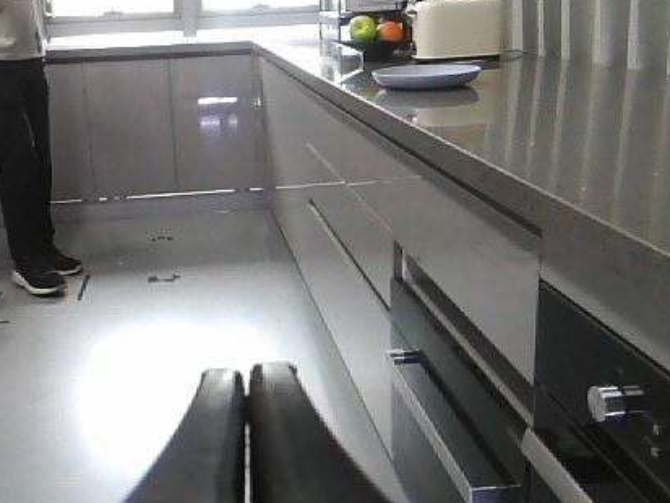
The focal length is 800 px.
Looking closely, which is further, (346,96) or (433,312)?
(346,96)

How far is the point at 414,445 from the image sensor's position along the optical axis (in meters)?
1.436

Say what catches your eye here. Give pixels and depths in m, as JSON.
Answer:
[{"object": "toaster", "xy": [456, 26], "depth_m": 2.056}, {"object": "plate", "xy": [425, 77], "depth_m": 1.611}, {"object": "drawer handle", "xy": [450, 432], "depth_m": 1.189}, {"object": "round knob", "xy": [615, 404], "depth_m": 0.717}, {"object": "person", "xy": [5, 77], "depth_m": 2.779}]

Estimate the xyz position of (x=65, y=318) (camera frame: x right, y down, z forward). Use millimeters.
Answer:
(-908, 230, 2650)

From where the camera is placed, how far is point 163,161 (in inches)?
153.18

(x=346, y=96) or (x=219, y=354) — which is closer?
(x=346, y=96)

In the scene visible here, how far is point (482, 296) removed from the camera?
1.042m

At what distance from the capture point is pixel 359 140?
1662 mm

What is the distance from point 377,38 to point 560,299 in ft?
5.204

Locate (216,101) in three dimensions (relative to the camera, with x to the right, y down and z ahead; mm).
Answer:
(-576, -735, 3862)

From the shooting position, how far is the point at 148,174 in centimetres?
389.3

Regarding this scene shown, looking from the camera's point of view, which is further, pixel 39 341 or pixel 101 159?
pixel 101 159

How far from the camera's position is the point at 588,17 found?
202.5 cm

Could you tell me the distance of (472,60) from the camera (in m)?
2.076

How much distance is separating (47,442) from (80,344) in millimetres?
589

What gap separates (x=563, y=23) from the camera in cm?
205.2

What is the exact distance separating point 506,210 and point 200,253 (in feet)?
8.196

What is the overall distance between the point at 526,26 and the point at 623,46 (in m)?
0.498
